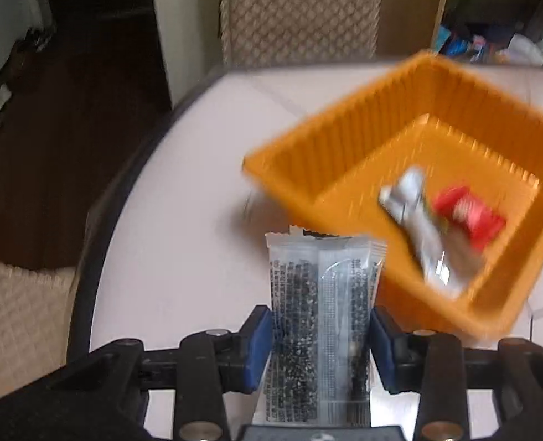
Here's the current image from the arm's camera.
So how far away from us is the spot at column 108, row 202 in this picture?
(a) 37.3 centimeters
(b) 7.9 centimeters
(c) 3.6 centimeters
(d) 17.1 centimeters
(a)
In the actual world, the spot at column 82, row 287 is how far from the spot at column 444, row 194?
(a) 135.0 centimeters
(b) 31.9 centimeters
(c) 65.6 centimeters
(b)
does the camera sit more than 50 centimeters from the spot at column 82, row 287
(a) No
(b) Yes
(a)
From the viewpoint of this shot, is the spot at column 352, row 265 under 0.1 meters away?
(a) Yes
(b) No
(b)
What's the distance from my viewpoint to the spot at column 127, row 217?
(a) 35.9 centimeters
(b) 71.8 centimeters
(a)
